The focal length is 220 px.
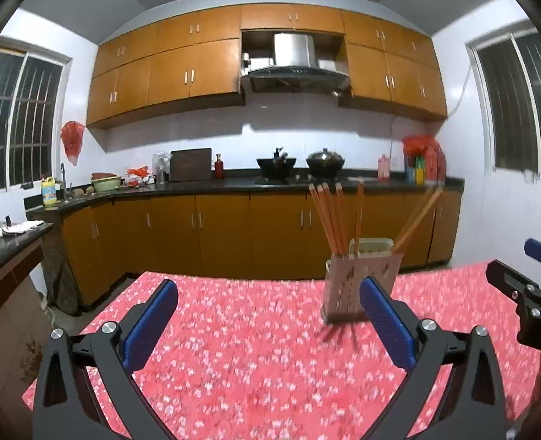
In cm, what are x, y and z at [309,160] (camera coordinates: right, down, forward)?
(30.8, -47.0, 168.1)

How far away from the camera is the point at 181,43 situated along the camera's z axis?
1.313 m

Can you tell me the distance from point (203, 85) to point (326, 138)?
1189 millimetres

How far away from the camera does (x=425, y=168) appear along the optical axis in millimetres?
1662

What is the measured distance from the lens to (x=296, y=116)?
1854mm

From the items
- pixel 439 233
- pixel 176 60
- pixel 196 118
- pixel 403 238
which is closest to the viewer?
pixel 403 238

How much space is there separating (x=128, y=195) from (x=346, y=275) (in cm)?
166.8

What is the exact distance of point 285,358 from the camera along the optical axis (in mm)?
288

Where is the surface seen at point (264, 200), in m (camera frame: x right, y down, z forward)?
(-0.040, -0.128, 1.458)

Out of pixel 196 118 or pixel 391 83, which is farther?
pixel 196 118

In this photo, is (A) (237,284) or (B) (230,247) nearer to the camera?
(A) (237,284)

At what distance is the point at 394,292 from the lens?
43.7 centimetres

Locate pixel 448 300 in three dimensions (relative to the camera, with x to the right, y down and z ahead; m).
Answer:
(0.421, 0.191, 0.362)

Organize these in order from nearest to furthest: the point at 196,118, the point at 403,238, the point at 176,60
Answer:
1. the point at 403,238
2. the point at 176,60
3. the point at 196,118

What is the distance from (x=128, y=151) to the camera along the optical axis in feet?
6.214

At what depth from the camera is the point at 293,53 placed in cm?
142.8

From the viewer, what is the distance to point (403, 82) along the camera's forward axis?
1414 mm

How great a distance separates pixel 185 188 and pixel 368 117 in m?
1.812

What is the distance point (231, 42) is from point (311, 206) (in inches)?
58.77

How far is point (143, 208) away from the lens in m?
1.464

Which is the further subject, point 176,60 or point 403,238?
point 176,60

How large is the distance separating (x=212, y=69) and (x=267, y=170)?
961 mm

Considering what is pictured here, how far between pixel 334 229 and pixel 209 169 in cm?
180.2
